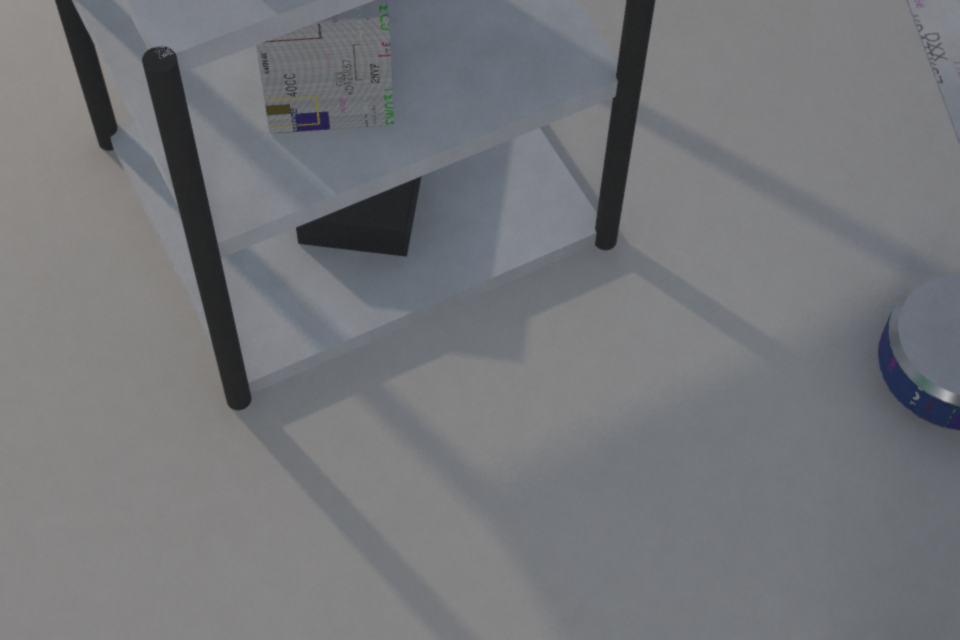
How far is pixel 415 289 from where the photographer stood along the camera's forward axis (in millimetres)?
920

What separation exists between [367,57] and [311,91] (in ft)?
0.116

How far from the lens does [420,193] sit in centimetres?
95.3

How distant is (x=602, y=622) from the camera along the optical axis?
0.835m

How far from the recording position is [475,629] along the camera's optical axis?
0.832m

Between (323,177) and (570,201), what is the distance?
20.7cm

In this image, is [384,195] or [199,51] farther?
[384,195]

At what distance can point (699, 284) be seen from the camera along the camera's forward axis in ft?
3.083

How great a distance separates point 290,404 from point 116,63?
0.673 ft

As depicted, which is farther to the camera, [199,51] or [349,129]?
[349,129]

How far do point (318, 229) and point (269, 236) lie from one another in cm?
13.3

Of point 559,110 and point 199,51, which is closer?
point 199,51

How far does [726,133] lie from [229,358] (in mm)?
344

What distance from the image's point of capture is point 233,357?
845mm

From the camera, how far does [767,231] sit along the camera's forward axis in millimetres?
959

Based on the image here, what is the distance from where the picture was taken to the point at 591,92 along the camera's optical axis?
2.691 ft

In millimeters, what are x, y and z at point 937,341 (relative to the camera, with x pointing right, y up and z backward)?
(246, -12, -882)

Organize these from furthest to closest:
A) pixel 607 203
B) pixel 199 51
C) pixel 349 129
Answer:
pixel 607 203, pixel 349 129, pixel 199 51

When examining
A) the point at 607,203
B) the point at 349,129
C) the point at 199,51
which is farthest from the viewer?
the point at 607,203

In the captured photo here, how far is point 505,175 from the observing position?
3.153ft

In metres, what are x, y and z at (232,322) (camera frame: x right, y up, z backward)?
(-0.124, -0.001, -0.821)

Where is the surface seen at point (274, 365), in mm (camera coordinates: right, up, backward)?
(-112, -25, -893)

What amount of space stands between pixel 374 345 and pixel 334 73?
7.76 inches
